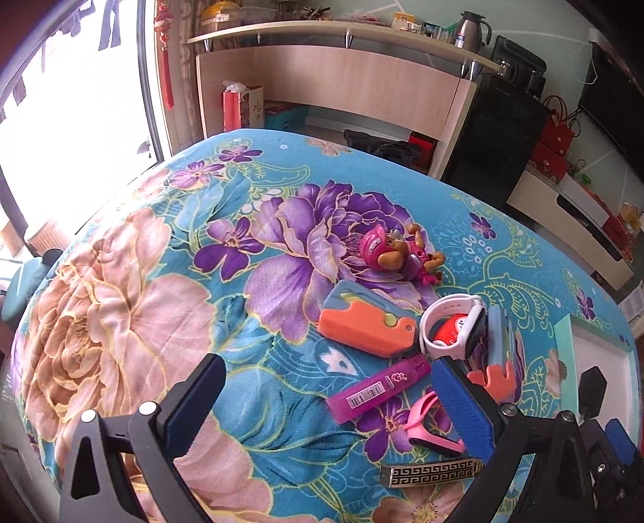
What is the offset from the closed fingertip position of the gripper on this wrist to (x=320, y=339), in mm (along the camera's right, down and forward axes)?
(-4, 7, 51)

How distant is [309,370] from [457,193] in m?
0.328

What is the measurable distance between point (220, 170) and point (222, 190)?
0.182 feet

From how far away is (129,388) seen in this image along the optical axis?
0.132 meters

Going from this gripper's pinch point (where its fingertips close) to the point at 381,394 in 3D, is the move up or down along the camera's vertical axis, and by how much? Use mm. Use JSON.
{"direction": "down", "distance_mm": 39}

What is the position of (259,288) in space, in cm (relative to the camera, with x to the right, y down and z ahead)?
(-5.5, 0.4, 19.9)

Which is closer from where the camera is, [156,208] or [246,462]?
[246,462]

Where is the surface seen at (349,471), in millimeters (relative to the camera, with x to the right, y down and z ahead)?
(14, 120, 124)

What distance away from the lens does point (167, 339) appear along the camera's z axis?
0.159m

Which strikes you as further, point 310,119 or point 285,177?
point 310,119

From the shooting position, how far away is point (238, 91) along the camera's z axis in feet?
2.888

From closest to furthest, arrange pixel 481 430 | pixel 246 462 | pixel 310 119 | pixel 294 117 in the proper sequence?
pixel 481 430 < pixel 246 462 < pixel 294 117 < pixel 310 119

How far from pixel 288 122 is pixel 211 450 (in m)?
1.611

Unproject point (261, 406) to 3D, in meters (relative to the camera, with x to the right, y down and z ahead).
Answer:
(-0.043, 0.080, 0.144)

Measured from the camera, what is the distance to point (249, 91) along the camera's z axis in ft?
2.988

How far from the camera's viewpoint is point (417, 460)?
0.431 feet

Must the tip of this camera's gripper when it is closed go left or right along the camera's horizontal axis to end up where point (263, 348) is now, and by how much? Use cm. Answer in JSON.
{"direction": "left", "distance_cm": 4.5}

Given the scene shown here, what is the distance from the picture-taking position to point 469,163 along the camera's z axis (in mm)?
946

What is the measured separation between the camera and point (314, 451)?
5.16 inches

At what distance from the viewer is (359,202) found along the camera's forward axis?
28.1cm

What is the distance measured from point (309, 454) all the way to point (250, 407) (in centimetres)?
5.0

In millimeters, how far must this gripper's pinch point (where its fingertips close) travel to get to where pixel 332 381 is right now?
45

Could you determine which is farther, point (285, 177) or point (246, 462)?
point (285, 177)

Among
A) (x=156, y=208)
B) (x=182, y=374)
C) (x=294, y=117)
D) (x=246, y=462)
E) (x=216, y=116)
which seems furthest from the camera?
(x=294, y=117)

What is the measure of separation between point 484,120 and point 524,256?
3.096 feet

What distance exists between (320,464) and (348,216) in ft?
0.773

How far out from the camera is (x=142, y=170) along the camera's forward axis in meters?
1.107
